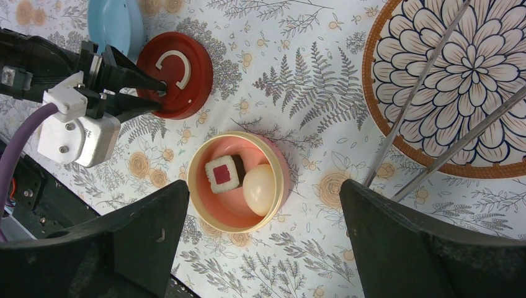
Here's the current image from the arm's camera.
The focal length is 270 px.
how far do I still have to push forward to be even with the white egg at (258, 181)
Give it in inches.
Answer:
~3.3 in
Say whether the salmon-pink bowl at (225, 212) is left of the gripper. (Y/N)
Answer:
Y
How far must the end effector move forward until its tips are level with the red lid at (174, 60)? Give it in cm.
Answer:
~23.9 cm
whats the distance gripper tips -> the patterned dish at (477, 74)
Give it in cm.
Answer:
~24.6 cm
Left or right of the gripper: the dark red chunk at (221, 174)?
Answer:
left
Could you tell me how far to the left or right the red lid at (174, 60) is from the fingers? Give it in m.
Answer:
left by 0.120 m
